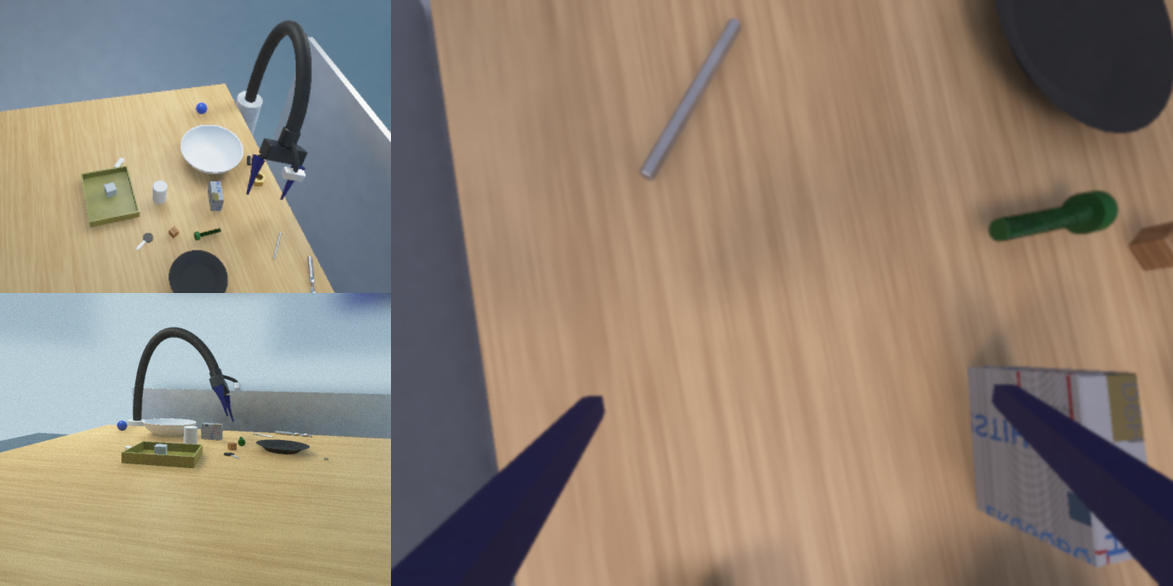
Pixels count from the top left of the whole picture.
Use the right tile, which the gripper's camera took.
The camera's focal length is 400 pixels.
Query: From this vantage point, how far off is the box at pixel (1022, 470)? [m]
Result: Close to 0.173 metres.
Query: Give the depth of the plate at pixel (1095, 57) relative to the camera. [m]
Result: I'd say 0.262 metres.
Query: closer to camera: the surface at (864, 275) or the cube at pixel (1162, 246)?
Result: The surface at (864, 275) is nearer the lens.
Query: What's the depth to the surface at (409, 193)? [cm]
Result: The depth is 70.7 centimetres.
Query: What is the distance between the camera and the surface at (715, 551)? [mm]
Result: Close to 151 millimetres.
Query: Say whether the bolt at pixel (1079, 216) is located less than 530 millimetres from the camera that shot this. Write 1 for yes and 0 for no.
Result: 1
